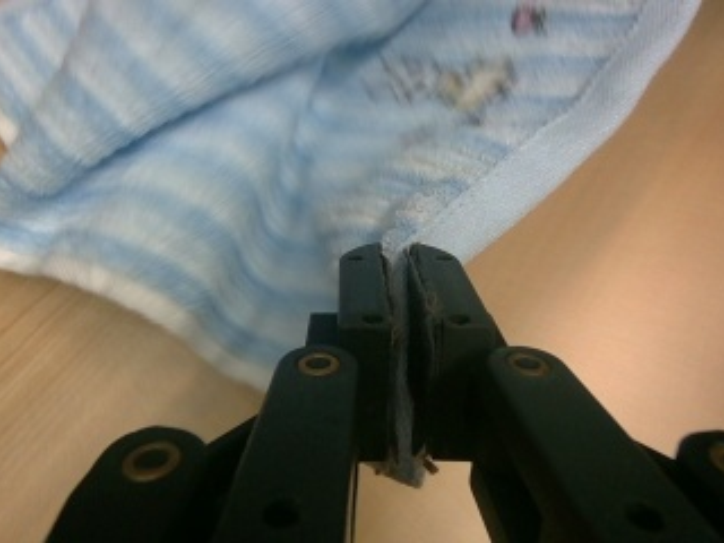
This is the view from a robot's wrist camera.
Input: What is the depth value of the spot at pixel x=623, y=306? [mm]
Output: roughly 184 mm
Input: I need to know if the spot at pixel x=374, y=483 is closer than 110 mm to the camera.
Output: no
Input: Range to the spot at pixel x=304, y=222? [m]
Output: roughly 0.185 m
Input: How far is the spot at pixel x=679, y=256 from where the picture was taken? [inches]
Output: roughly 7.5 in
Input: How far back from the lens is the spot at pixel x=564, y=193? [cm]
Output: roughly 19.8 cm
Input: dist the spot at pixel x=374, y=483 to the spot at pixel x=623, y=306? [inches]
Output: roughly 4.4 in
